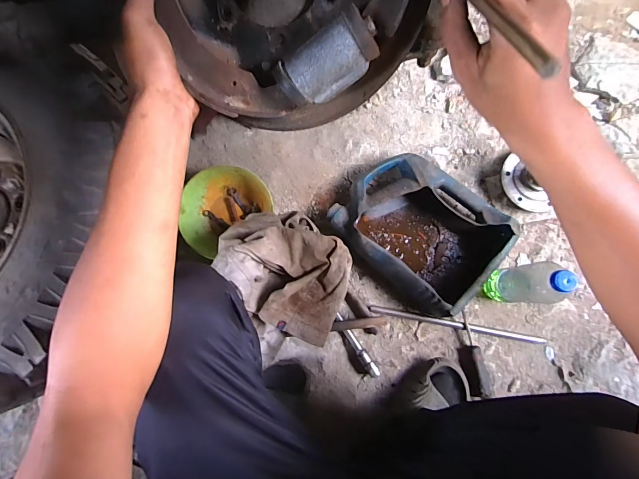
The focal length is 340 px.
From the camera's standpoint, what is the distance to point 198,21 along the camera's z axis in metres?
0.32

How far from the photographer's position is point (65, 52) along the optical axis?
21.43 inches

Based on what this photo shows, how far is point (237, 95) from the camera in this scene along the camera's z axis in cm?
33.3

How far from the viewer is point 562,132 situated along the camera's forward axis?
0.881ft

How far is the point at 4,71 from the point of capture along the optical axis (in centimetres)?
53.0

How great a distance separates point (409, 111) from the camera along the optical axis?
0.78 m

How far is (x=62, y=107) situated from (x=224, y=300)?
0.46 meters

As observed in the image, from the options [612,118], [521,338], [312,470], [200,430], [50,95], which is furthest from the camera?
[612,118]

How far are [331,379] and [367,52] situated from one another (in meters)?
0.59

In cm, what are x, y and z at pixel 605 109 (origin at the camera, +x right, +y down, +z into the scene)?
(62.5, -28.6, 76.5)

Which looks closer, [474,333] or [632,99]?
[474,333]

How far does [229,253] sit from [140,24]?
301 millimetres

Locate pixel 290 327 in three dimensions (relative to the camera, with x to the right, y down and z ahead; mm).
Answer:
(-48, 147, 575)

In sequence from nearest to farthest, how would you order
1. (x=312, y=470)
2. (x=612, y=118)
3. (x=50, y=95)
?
(x=312, y=470) < (x=50, y=95) < (x=612, y=118)

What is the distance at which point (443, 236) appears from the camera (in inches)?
28.75

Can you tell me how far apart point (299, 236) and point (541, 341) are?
1.633ft

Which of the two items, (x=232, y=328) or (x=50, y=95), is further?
(x=50, y=95)

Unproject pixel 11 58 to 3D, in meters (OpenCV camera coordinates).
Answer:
(-0.453, -0.267, 0.495)

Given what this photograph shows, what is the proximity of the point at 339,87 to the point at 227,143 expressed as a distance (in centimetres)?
54.0

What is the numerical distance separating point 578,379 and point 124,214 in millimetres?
779

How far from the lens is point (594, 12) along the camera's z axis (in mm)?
795

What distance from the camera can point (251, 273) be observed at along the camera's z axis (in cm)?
51.4
